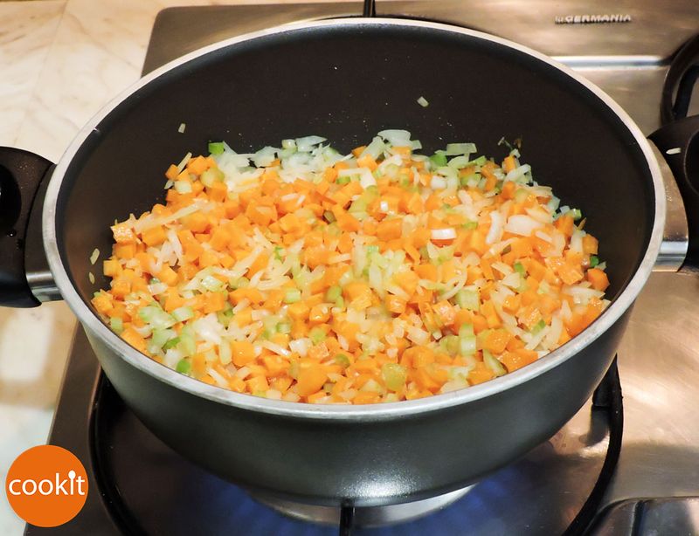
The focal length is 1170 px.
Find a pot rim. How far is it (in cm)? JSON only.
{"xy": [348, 410], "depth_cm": 45.3}
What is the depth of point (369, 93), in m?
0.660
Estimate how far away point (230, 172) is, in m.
0.664
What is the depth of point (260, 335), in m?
0.590
